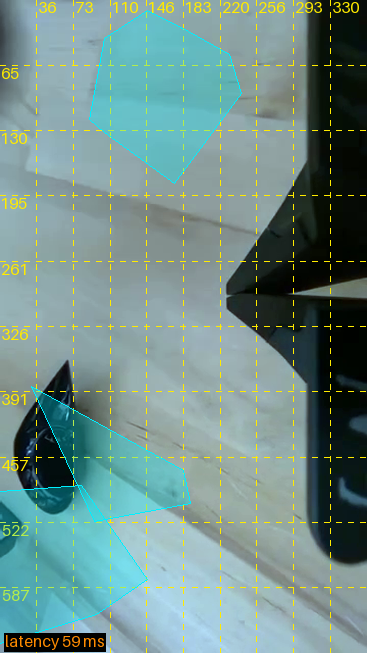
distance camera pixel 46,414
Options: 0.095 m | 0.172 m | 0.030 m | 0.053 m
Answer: 0.172 m
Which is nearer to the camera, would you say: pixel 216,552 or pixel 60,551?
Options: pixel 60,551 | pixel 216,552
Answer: pixel 216,552
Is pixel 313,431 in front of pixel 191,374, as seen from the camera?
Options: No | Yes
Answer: Yes
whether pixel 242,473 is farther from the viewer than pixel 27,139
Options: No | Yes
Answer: No
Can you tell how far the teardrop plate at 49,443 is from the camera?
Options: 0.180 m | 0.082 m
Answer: 0.180 m
